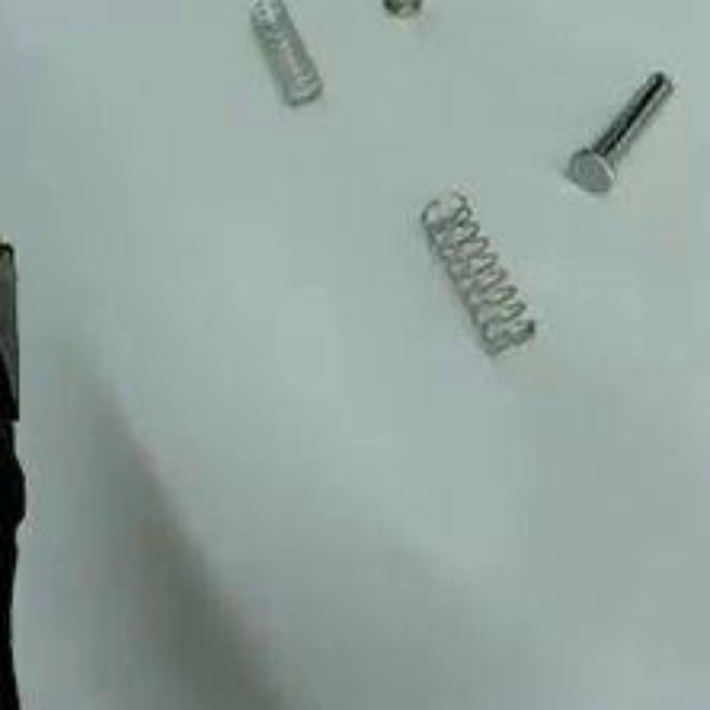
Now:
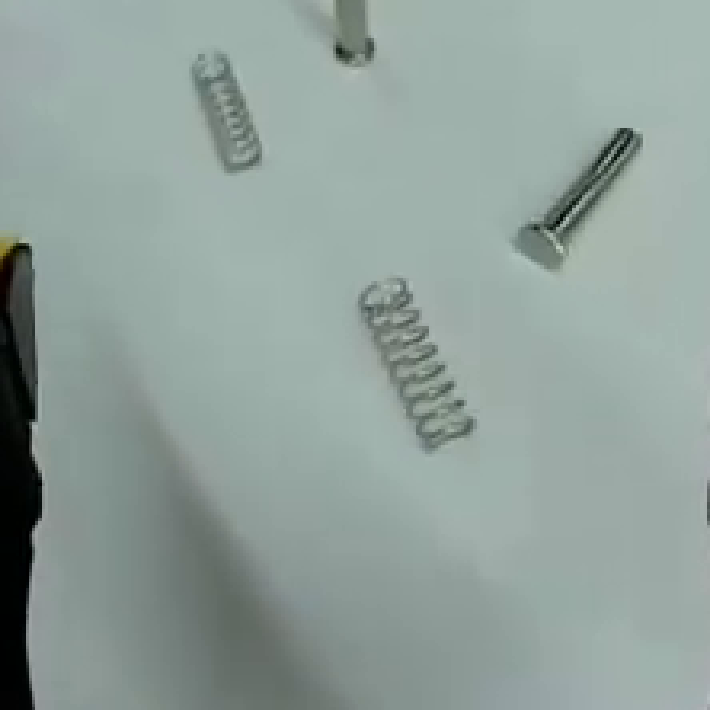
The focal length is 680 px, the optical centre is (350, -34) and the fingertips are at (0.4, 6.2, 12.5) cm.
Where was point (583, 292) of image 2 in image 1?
[626, 219]
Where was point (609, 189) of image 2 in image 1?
[648, 123]
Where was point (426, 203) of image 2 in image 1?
[478, 134]
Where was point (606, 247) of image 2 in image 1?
[645, 177]
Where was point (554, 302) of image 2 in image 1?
[601, 224]
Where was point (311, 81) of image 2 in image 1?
[364, 29]
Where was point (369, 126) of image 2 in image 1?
[418, 71]
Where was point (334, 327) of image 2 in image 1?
[394, 248]
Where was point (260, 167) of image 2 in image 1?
[320, 102]
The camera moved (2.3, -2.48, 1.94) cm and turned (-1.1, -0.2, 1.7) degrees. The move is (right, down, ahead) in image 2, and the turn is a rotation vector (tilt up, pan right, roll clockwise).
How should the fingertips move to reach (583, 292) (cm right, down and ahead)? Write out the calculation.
Match in image 1: (626, 219)
Lens distortion: too large to triangulate
Depth by eye: about 18.1 cm
Right of the camera: about 7.1 cm
Down from the camera: about 9.9 cm
From the fingertips = (right, down, depth) - fingertips = (7.1, 9.9, 18.1) - (0.4, 6.2, 12.5) = (6.7, 3.7, 5.6) cm
Between the fingers? no
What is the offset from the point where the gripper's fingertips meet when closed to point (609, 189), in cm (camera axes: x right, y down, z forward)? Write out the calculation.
Match in image 1: (648, 123)
Lens distortion: too large to triangulate
Depth by eye: about 21.1 cm
Right of the camera: about 8.8 cm
Down from the camera: about 7.6 cm
From the fingertips = (right, down, depth) - fingertips = (8.8, 7.6, 21.1) - (0.4, 6.2, 12.5) = (8.4, 1.4, 8.6) cm
Between the fingers? no
